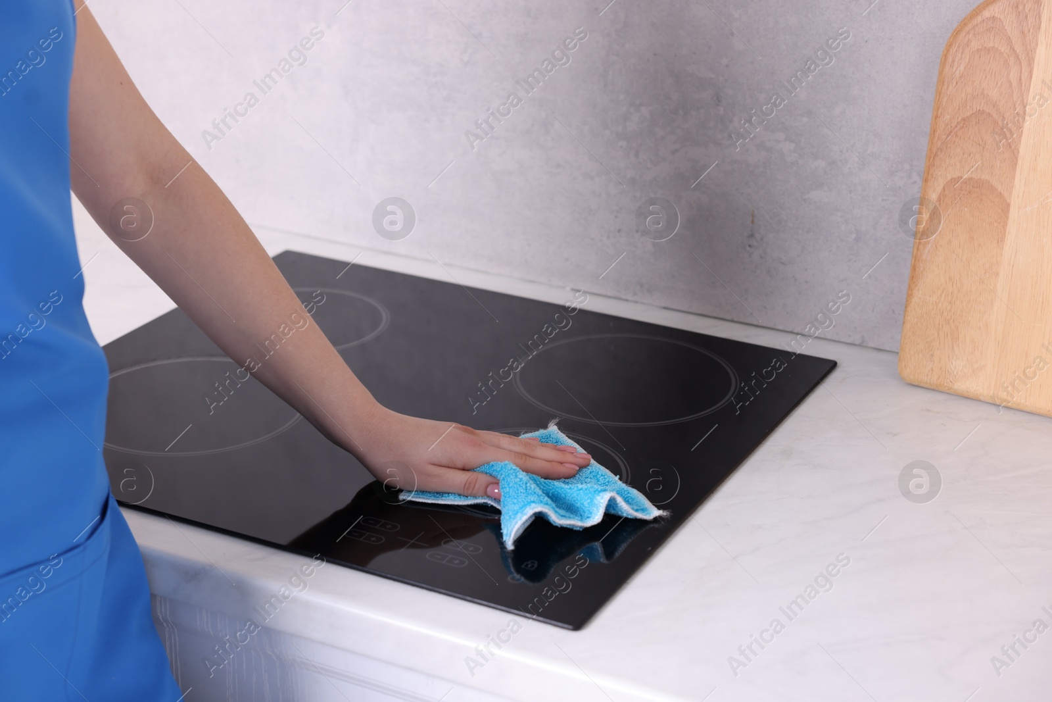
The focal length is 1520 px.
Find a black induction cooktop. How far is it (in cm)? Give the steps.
Position in the image: (446, 378)
Edge pixels: (110, 431), (830, 368)
Size in pixels = √((830 − 110)² + (431 − 368)²) = 723 px
True size ≈ 62.3 cm
Distance = focal length × true size ÷ size in pixels = 1520 × 62.3 ÷ 723 = 131.0 cm
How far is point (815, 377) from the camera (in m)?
1.359
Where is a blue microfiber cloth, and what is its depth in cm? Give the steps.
Position in the image: (552, 494)
Edge pixels: (403, 494), (666, 512)
Size in pixels = √((666 − 403)² + (512 − 494)²) = 264 px
True size ≈ 19.6 cm
Distance = focal length × true size ÷ size in pixels = 1520 × 19.6 ÷ 264 = 112.8 cm
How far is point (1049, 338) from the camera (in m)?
1.257
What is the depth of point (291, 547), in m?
1.101
